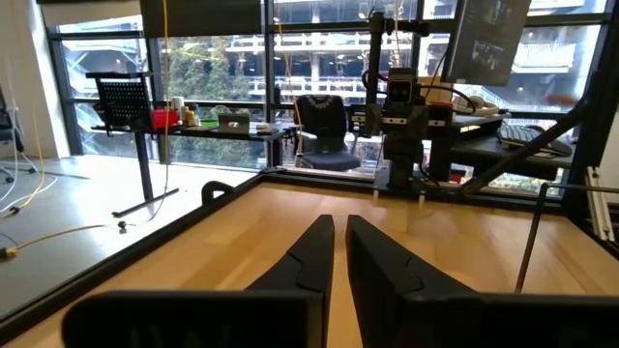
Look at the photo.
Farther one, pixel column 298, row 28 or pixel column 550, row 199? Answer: Pixel column 298, row 28
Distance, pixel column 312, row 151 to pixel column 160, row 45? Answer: ~2.43 m
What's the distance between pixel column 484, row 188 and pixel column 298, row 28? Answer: ~3.14 m
